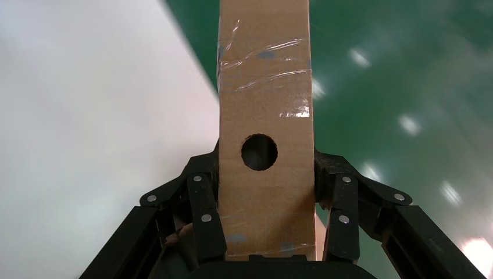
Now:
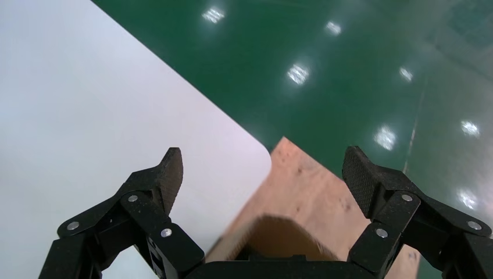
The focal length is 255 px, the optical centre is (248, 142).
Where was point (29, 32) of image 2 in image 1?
out of view
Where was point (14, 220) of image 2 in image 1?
[47, 132]
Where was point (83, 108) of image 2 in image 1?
[111, 63]
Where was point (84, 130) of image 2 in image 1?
[108, 81]
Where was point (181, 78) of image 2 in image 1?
[191, 61]
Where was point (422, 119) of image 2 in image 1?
[366, 148]
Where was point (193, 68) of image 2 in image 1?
[203, 55]
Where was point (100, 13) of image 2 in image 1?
out of view
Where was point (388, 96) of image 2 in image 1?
[347, 122]
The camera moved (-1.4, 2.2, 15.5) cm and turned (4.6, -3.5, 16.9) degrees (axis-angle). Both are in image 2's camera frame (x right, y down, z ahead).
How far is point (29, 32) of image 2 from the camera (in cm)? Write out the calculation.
In image 1: out of view, so can't triangulate
Estimated depth ≈ 48.7 cm
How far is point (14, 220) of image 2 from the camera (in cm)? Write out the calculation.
In image 1: (47, 132)
Lens distortion: small
Without the rotation = (47, 132) rotated by (-4.6, 3.5, -16.9) degrees = (78, 207)
Shift in x = 78 − 14 = 64 px
Pixels from centre = 78 − 248 = -170 px
Depth = (focal length × move right − pixels from centre × move ahead) ÷ shift = (255 × (-1.4) − (-170) × 15.5) ÷ 64 = (-357 − (-2635)) ÷ 64 = 2278 ÷ 64 = 35.6 cm
